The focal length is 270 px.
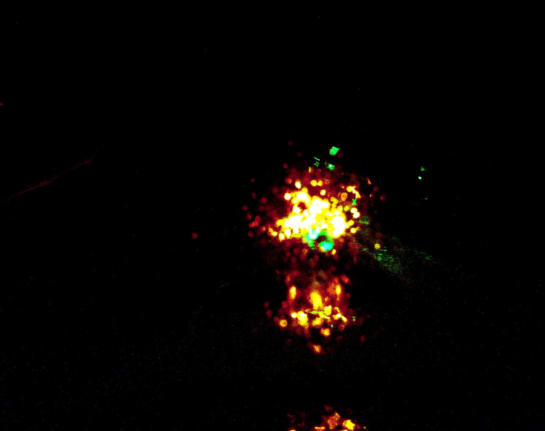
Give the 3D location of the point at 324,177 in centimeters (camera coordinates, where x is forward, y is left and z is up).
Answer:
(5252, -1026, 753)

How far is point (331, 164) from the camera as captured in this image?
171 feet

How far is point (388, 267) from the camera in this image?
19.8 ft

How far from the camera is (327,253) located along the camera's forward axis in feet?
27.2

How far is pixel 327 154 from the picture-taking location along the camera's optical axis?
55.0 metres

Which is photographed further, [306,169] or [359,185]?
[306,169]

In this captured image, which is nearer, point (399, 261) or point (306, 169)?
point (399, 261)

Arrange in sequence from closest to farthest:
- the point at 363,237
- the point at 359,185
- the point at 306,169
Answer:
the point at 363,237, the point at 359,185, the point at 306,169

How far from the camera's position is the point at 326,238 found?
796 cm

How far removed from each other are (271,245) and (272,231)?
6234 millimetres

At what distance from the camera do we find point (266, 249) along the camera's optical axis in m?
9.87

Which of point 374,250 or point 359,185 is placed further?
point 359,185

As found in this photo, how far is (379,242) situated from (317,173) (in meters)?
44.5

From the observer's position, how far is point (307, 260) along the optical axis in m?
7.99

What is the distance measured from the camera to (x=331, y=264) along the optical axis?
769cm

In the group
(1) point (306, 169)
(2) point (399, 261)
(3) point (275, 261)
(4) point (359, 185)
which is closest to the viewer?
(2) point (399, 261)

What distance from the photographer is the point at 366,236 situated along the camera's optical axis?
11825 millimetres

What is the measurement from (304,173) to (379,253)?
47.3 metres

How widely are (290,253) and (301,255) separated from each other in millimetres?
586

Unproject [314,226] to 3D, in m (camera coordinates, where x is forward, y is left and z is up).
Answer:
(8.09, -1.25, -0.33)

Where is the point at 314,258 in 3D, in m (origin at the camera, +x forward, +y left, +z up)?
(7.97, -1.25, -1.27)

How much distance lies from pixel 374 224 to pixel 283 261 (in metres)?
9.13

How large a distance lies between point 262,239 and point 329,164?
4239 cm
